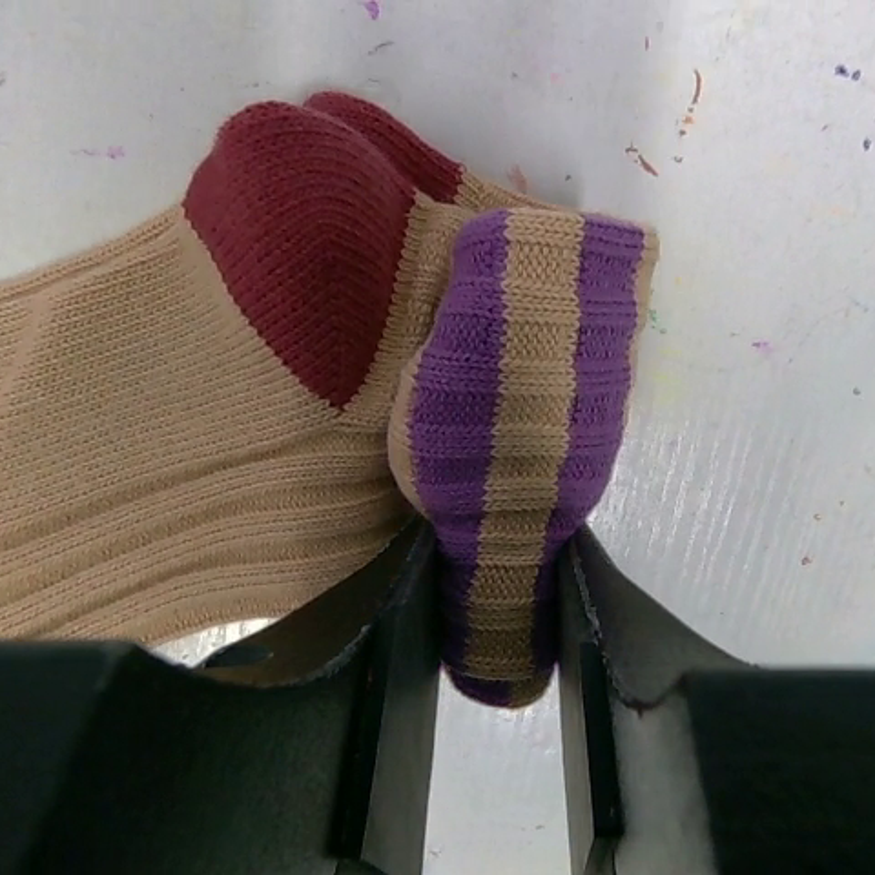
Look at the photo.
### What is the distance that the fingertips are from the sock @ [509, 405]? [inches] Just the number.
1.8

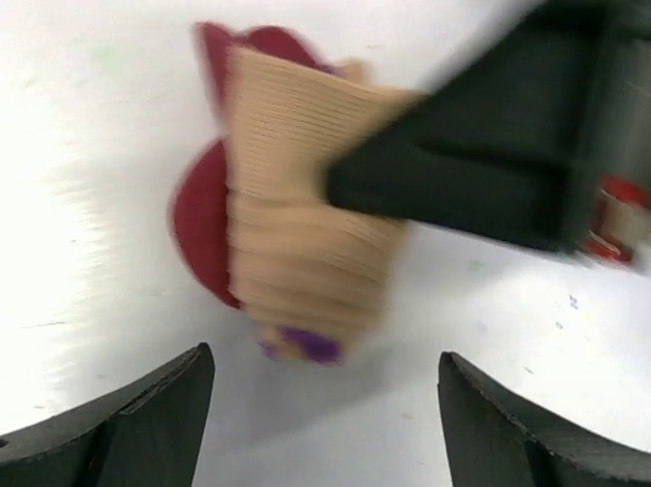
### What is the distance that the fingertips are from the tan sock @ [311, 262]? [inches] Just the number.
1.3

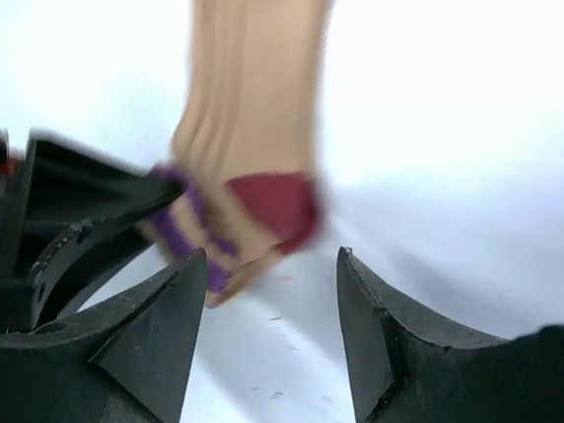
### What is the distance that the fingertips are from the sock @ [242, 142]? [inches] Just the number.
3.7

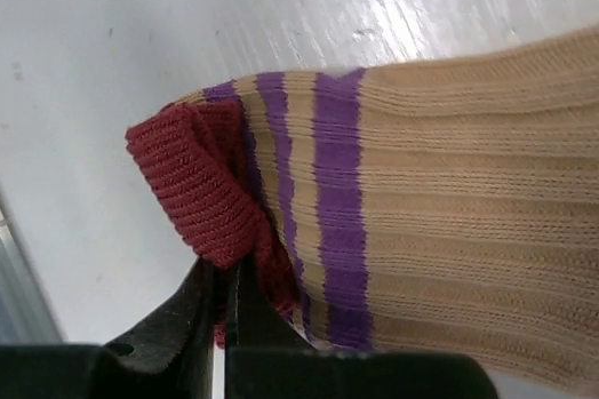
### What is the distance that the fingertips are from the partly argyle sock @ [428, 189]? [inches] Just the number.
2.9

